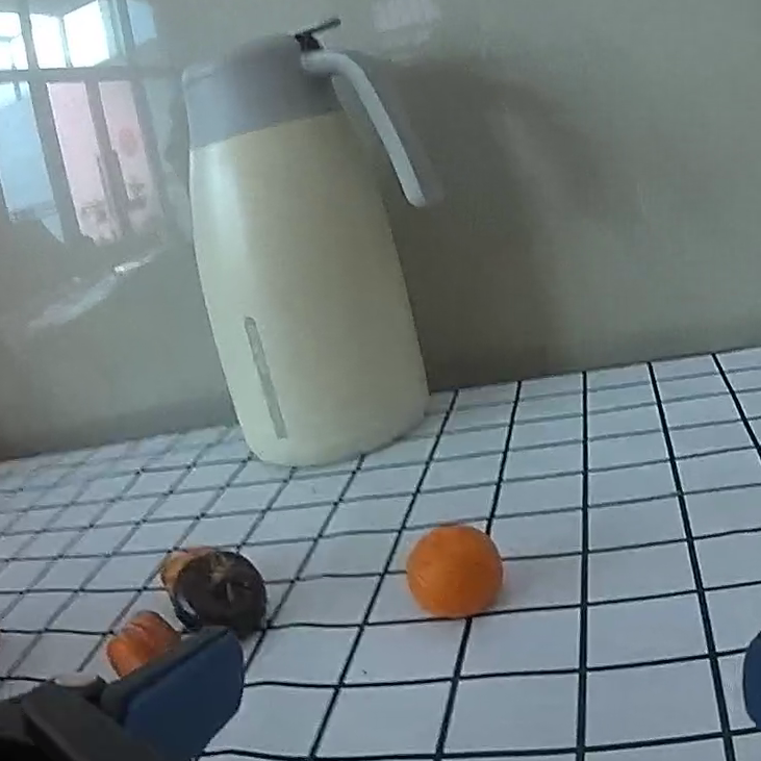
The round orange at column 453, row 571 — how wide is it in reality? Approximately 0.038 metres
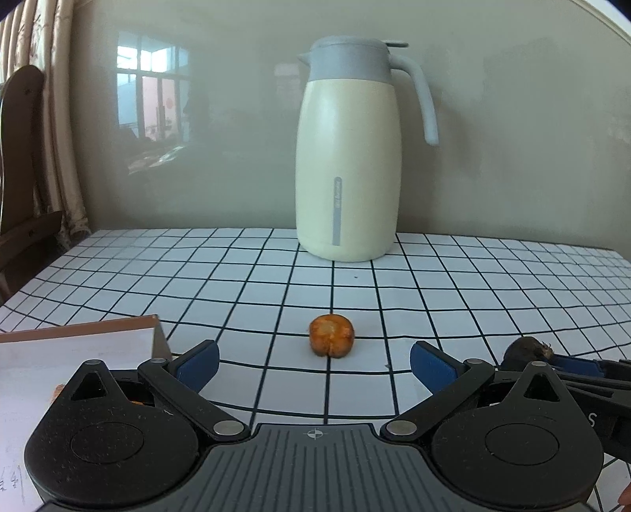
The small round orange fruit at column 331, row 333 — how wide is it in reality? Approximately 0.034 metres
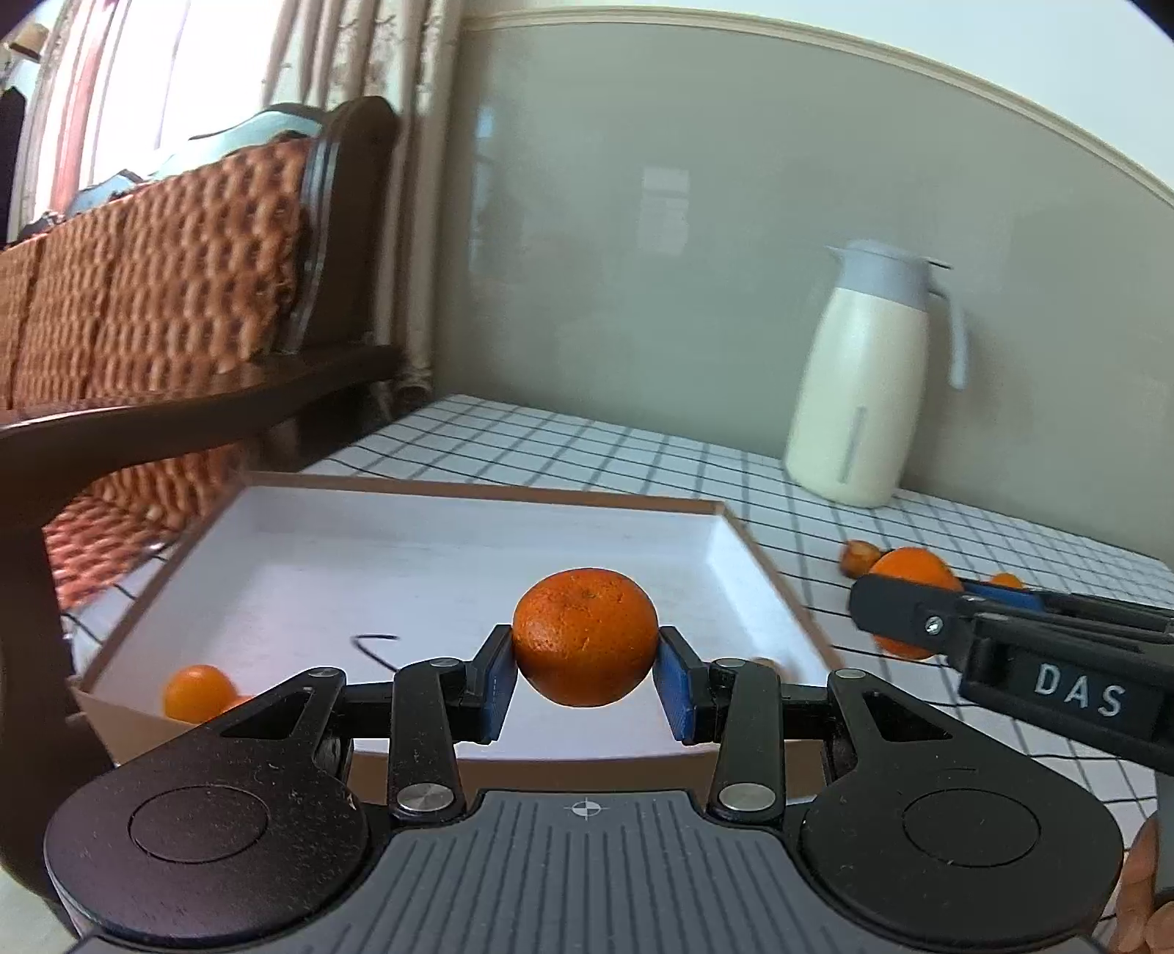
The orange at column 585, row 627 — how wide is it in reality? Approximately 0.036 metres
